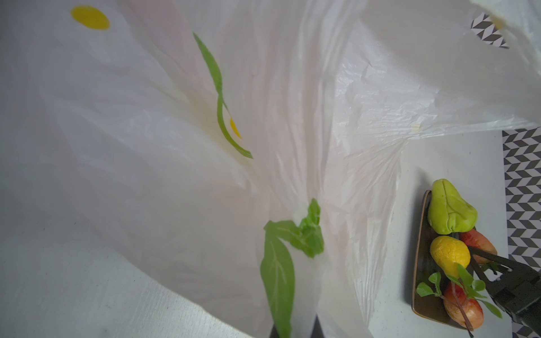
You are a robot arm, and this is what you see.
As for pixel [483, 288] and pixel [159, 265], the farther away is pixel [483, 288].
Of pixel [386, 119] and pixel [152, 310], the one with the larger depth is pixel [386, 119].
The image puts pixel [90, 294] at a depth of 6.1 inches.
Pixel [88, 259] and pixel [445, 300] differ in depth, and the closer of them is pixel [88, 259].
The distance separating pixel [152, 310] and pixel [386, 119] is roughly 11.6 inches.
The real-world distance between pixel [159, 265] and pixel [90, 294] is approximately 2.0 inches.
